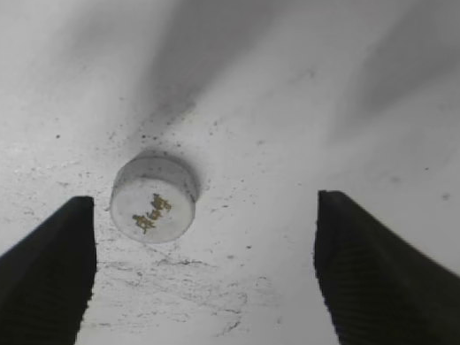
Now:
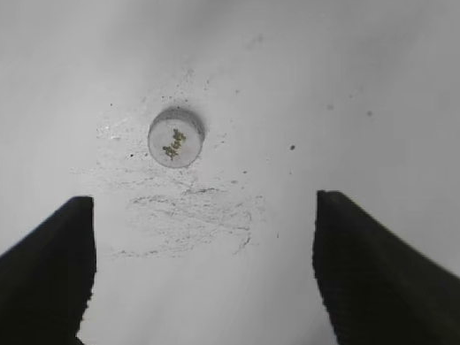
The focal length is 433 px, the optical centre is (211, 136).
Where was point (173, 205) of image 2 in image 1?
[139, 275]
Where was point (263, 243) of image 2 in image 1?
[256, 329]
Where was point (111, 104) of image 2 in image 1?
[57, 136]
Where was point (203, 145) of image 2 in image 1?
[196, 208]
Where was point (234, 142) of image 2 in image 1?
[242, 209]
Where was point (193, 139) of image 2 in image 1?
[181, 209]
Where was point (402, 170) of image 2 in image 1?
out of view
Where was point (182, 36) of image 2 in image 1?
[186, 50]
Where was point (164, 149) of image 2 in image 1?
[134, 218]
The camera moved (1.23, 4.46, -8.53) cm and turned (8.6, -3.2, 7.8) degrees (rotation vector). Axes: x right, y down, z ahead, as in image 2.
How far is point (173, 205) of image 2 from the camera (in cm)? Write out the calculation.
Same point in image 1: (139, 275)
Lens distortion: small
Without the rotation = (139, 275) rotated by (-8.6, 3.2, -7.8) degrees = (185, 357)
Parallax in y = 357 - 205 = 152 px
Pixels from centre = 357 - 136 = 221 px
Depth = (focal length * move down - pixels from centre * move ahead) / parallax = (433 * 4.46 - 221 * (-8.53)) / 152 = (1931.18 - (-1885.13)) / 152 = 3816.31 / 152 = 25.1 cm
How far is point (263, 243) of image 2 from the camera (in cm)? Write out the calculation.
Same point in image 1: (256, 329)
Lens distortion: small
Without the rotation = (256, 329) rotated by (-8.6, 3.2, -7.8) degrees = (318, 405)
Parallax in y = 405 - 243 = 162 px
Pixels from centre = 405 - 136 = 269 px
Depth = (focal length * move down - pixels from centre * move ahead) / parallax = (433 * 4.46 - 269 * (-8.53)) / 162 = (1931.18 - (-2294.57)) / 162 = 4225.75 / 162 = 26.1 cm
